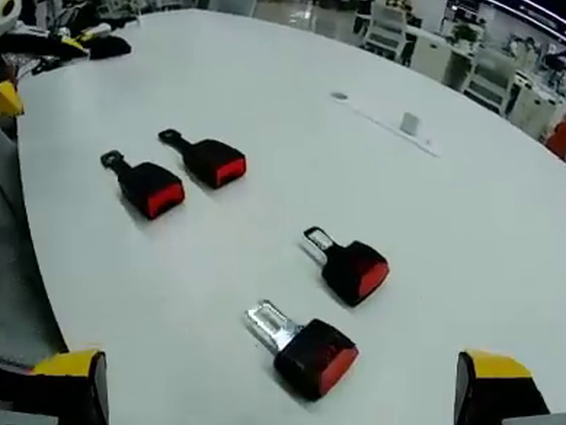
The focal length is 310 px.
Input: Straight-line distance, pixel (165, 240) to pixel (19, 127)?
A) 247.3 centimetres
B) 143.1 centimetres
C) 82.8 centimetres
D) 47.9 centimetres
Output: D) 47.9 centimetres
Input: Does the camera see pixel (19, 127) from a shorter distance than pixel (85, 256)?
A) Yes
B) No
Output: B) No
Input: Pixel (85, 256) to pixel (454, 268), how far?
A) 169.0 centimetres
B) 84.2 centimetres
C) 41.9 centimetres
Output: C) 41.9 centimetres
